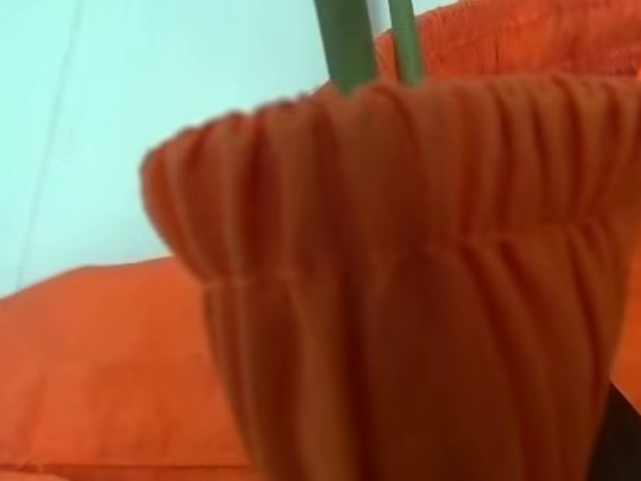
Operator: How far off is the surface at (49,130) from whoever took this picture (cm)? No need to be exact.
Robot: Somewhere near 29 centimeters.
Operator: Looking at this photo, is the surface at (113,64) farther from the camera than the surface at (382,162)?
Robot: Yes.
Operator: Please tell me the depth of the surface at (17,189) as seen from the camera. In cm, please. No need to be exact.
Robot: The depth is 28 centimeters.
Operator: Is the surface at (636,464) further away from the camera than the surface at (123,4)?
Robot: No.
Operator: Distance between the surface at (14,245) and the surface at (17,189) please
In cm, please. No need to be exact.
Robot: That's roughly 3 centimeters.
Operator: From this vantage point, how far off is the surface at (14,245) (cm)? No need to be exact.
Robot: It's 27 centimeters away.
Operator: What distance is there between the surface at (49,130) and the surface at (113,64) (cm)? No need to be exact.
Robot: Roughly 4 centimeters.
